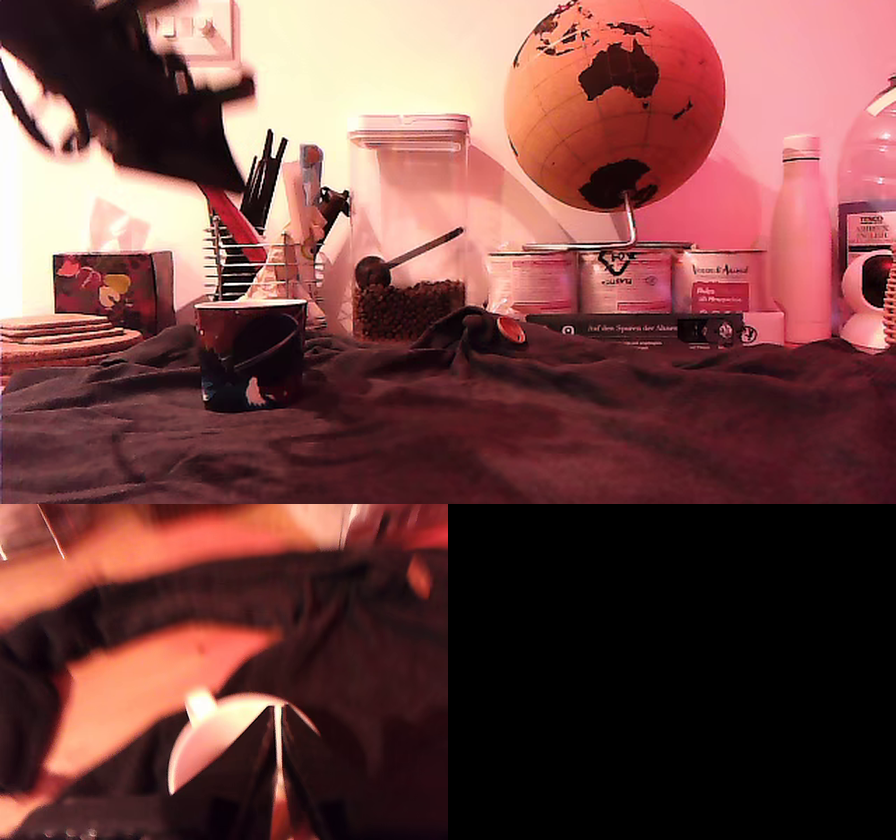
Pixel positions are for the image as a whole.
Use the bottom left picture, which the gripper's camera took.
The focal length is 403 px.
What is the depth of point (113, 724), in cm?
30.7
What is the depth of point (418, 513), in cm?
41.8
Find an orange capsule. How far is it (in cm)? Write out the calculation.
Location: (418, 574)
Edges: (413, 554), (423, 599)
Apparent size = sqrt((423 - 413)^2 + (599 - 554)^2) = 46 px
Real size: about 4.0 cm
Distance = focal length * real size / apparent size = 403 * 4.0 / 46 = 35.0 cm
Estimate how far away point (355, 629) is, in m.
0.36
